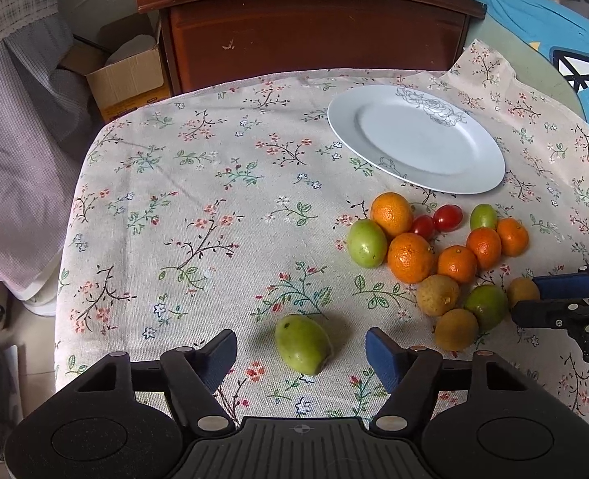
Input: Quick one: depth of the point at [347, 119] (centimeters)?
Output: 30 centimeters.
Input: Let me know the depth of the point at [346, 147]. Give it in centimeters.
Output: 29 centimeters.
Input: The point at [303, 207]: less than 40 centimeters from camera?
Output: Yes.
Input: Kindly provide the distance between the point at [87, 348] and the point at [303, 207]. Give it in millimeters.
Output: 191 millimeters.
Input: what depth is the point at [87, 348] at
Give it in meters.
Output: 0.16 meters.
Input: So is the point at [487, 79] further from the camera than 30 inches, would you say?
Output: No.
